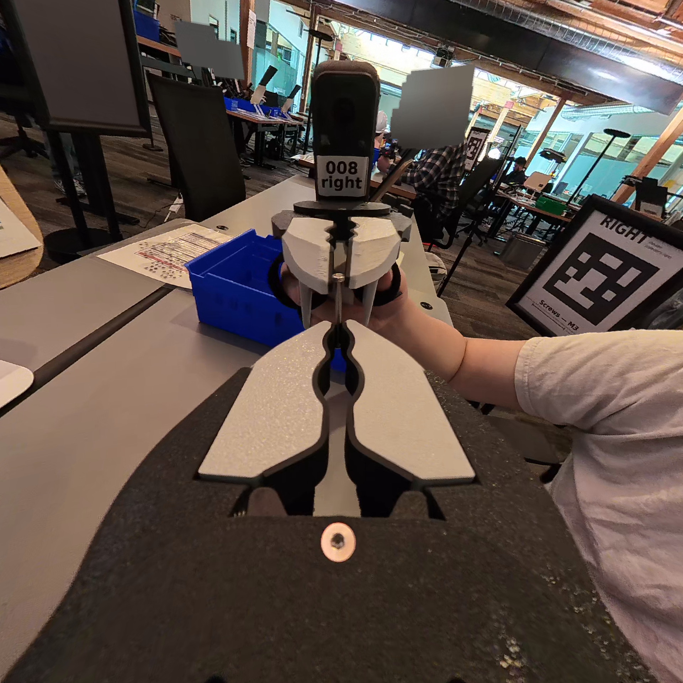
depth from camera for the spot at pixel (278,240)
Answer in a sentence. It's roughly 567mm from the lens.
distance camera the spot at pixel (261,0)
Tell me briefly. Estimated at 4991mm.
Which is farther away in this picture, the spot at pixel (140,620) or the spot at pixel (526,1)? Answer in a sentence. That would be the spot at pixel (526,1).
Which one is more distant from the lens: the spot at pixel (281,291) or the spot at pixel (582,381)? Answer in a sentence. The spot at pixel (582,381) is more distant.
